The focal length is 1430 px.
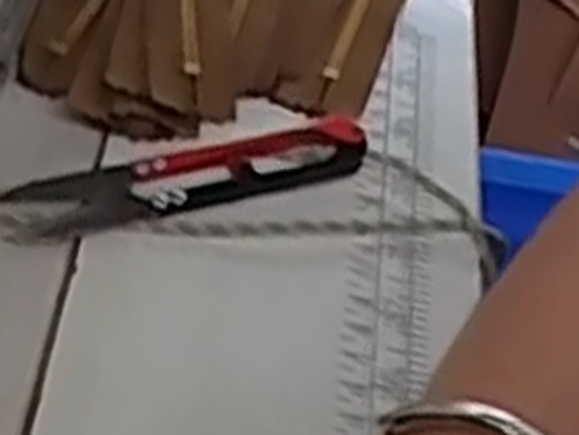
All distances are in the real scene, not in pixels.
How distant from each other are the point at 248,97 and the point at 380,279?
0.073m

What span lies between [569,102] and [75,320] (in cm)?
33.8

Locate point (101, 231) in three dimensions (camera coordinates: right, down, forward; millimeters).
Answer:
(-50, 4, 380)

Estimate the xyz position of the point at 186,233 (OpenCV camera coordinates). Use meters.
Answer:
(-0.028, 0.004, 0.384)

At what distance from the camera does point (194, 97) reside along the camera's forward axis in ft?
1.366

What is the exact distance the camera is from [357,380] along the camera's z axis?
36.2 centimetres

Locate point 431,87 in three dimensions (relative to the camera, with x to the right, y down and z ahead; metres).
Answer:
(0.044, -0.040, 0.440)

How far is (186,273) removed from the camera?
37.8cm

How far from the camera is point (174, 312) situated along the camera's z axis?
36.6 cm

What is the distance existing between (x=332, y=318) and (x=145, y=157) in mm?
72

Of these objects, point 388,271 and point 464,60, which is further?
point 464,60

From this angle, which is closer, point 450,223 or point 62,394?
point 62,394

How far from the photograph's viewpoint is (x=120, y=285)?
37.0 centimetres

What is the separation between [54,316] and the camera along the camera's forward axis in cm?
36.2

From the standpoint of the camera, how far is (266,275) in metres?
0.382

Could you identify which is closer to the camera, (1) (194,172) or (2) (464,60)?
(1) (194,172)

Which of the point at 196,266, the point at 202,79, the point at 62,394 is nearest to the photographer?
the point at 62,394

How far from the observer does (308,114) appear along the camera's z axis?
419mm

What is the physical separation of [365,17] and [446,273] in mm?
100

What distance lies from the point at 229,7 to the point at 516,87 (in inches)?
9.19

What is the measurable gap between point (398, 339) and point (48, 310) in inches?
3.56

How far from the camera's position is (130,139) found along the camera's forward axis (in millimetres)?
405

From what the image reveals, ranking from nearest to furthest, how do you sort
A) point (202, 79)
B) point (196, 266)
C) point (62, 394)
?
point (62, 394) → point (196, 266) → point (202, 79)
